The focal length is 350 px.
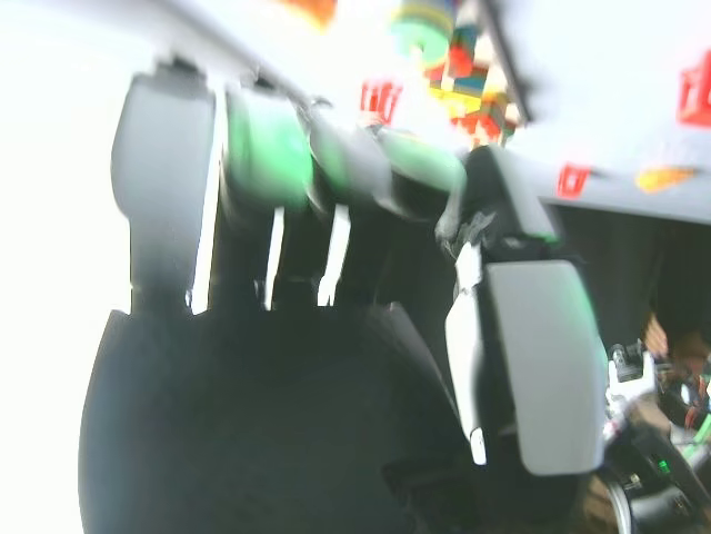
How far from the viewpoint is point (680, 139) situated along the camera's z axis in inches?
13.57

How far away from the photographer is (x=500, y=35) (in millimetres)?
261

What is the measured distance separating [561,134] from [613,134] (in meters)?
0.054

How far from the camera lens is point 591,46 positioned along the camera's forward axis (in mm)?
250

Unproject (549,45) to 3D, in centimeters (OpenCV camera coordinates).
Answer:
(14.6, -17.8, 26.0)

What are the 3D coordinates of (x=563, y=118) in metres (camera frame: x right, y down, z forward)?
(0.221, -0.171, 0.369)

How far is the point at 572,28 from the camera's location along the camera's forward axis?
0.777ft

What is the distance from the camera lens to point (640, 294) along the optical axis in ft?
2.718

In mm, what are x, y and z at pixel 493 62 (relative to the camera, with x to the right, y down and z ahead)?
(111, -176, 283)

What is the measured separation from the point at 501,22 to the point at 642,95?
14.9cm

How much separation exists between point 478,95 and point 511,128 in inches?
4.00

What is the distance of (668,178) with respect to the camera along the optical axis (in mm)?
413

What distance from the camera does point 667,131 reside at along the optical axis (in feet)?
1.112

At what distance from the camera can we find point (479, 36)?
0.256 metres

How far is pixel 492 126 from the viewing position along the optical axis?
33.8 centimetres

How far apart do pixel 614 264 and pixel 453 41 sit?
2.643ft

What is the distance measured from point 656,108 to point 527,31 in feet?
0.511
